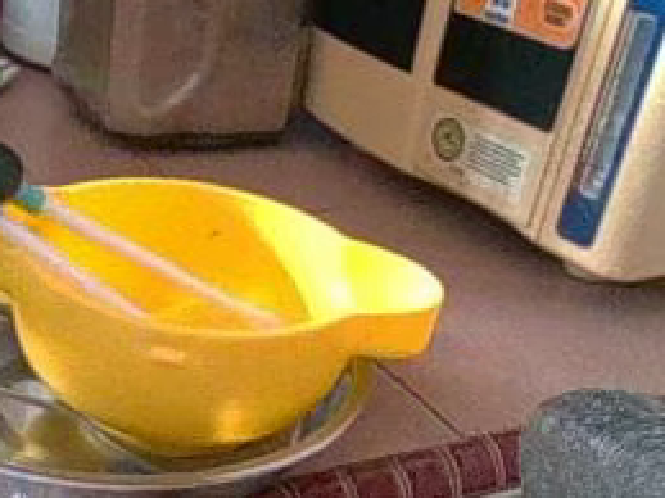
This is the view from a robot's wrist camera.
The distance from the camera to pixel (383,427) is 13.7 in.
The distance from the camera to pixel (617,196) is 16.7 in.
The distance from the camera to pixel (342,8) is 21.3 in.
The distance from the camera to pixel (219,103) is 21.2 in.
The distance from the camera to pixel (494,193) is 18.4 in.
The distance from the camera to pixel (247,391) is 10.7 in.
